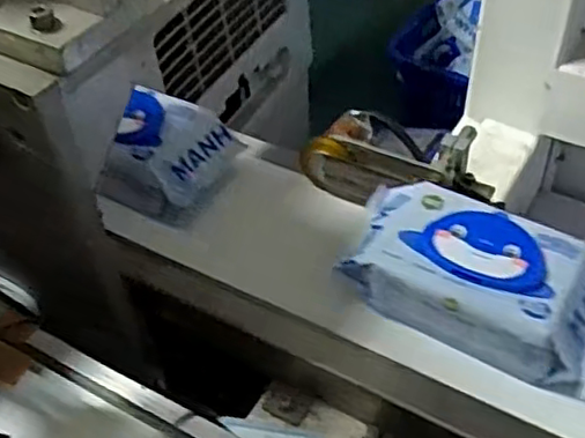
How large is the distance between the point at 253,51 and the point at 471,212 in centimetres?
92.8

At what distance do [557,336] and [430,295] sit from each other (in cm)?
9.7

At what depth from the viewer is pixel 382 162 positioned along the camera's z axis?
0.715 m

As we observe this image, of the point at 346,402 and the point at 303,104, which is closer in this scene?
the point at 346,402

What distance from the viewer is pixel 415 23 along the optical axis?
6.060 ft

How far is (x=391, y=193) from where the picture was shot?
2.176 feet

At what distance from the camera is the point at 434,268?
569mm

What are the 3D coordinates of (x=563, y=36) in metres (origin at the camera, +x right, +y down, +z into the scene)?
(0.286, -0.192, 0.765)

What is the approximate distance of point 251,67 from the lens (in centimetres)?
144.2

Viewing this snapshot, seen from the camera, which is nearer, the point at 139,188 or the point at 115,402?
the point at 115,402

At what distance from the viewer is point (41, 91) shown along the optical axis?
458 millimetres

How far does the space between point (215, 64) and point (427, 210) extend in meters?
0.823

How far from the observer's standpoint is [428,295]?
0.568 m

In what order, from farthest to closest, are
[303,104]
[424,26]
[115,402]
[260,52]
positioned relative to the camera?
[424,26], [303,104], [260,52], [115,402]

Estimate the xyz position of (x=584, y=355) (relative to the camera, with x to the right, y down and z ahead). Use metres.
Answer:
(0.218, 0.102, 0.543)

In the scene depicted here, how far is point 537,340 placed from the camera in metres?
0.528

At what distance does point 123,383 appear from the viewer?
53.2 cm

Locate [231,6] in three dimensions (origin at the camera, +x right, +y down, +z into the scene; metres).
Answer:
(-0.111, -0.388, 1.334)

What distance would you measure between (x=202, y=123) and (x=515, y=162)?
1.117 feet

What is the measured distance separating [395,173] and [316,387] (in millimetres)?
224

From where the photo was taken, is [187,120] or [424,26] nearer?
[187,120]

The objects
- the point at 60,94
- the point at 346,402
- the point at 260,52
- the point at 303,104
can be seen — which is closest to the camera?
the point at 60,94
